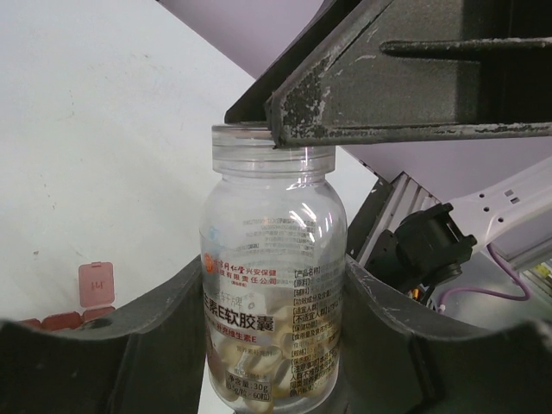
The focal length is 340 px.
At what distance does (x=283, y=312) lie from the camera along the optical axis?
104 millimetres

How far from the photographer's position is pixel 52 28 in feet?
1.738

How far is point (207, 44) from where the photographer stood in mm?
715

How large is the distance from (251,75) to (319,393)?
2.519ft

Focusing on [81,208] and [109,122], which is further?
[109,122]

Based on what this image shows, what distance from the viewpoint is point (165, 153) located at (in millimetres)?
480

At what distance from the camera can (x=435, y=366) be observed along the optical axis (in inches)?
2.22

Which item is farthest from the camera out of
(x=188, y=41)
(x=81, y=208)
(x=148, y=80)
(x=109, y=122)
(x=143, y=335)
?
(x=188, y=41)

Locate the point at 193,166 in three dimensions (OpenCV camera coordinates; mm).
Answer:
(-124, -64, 490)

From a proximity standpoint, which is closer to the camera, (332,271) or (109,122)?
(332,271)

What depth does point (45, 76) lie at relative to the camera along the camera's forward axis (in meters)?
0.467

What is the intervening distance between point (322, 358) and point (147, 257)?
309mm

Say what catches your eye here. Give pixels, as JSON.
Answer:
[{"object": "clear bottle", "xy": [272, 216]}]

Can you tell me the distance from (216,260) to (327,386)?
62 millimetres

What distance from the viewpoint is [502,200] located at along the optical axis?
0.383 meters

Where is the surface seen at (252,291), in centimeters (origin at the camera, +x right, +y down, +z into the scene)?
(-0.8, 2.5, 10.3)

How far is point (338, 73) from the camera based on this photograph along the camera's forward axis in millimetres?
87

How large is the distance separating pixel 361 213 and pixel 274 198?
1.717 ft
